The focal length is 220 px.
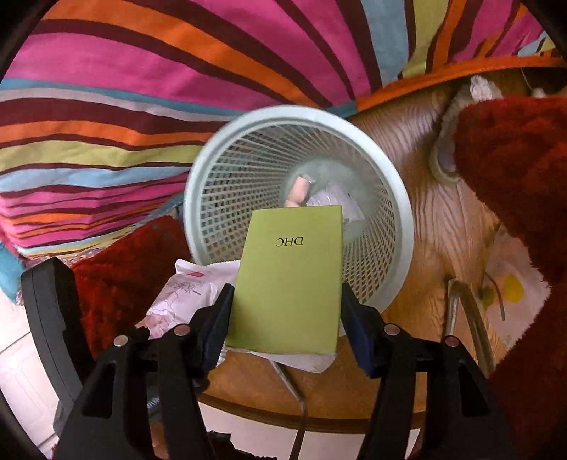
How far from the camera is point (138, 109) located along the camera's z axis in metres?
0.10

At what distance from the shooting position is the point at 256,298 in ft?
0.36

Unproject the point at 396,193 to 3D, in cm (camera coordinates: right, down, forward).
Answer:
(8.5, -3.0, 15.3)

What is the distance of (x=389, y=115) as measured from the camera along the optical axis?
0.31m

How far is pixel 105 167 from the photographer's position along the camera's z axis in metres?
0.14

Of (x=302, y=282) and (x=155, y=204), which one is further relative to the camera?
(x=155, y=204)

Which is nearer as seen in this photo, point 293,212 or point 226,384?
point 293,212

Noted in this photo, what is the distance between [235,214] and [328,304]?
0.781 feet

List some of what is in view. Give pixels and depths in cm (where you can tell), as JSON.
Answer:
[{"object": "metal chair leg", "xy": [471, 318]}, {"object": "pale mesh wastebasket", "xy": [396, 219]}, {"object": "packet", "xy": [184, 293], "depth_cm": 13.9}, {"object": "torn white wrapper", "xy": [510, 293]}, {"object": "green DHC box", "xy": [291, 280], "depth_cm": 11.2}]

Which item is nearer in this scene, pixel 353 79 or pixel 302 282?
pixel 302 282

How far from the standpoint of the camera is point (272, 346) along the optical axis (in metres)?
0.09

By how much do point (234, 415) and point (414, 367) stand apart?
1203mm

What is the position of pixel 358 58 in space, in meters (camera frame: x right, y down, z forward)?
(0.056, -0.138, 0.125)

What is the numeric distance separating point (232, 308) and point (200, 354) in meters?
0.04

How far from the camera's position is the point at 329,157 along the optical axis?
1.134ft

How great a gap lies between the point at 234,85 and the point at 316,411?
0.97 metres

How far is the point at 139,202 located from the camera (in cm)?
27.1

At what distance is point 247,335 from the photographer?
0.10 metres
